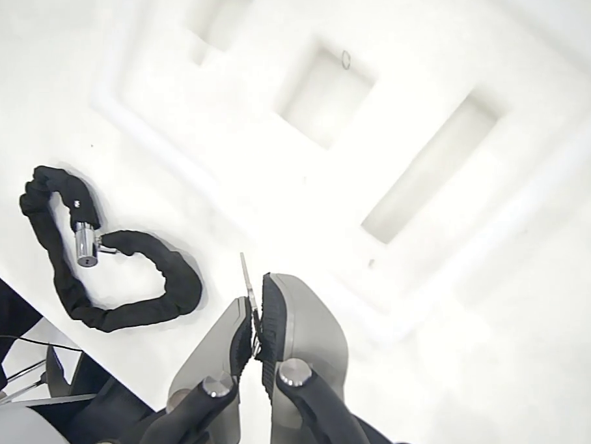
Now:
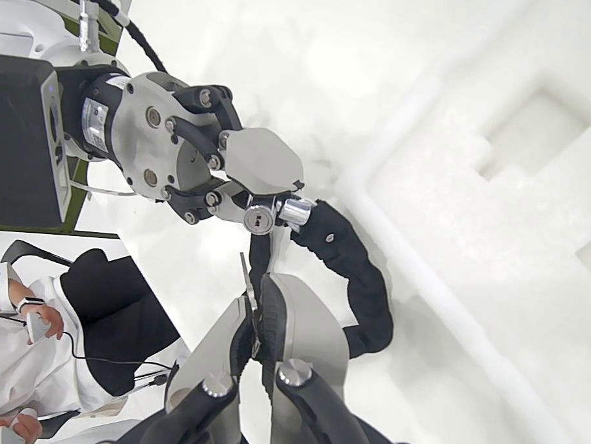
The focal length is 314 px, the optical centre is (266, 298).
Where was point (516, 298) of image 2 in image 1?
[241, 162]
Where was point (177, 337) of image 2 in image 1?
[39, 317]
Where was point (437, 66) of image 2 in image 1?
out of view
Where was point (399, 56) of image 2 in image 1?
out of view
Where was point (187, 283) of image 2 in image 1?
[3, 238]
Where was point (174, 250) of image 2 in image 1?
out of view
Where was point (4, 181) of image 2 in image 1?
out of view
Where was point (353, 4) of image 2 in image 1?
out of view
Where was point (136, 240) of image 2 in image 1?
out of view
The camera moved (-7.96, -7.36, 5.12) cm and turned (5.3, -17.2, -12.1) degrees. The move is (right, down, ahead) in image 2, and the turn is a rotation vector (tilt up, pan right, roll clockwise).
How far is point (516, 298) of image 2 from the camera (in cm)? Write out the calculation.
In image 1: (241, 162)
Lens distortion: too large to triangulate
Estimated depth ≈ 17.8 cm
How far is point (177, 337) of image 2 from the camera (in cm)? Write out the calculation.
In image 1: (39, 317)
Lens distortion: small
Corrected for the turn = (39, 317) rotated by (-5.3, 17.2, 12.1) degrees = (157, 309)
Disparity in y = 309 - 337 = -28 px
Pixels from centre = 309 - 298 = 11 px
Depth = (focal length × move down - pixels from centre × move ahead) / disparity = (314 × (-7.36) - 11 × 5.12) / (-28) = (-2311.04 - 56.32) / (-28) = -2367.36 / (-28) = 84.5 cm
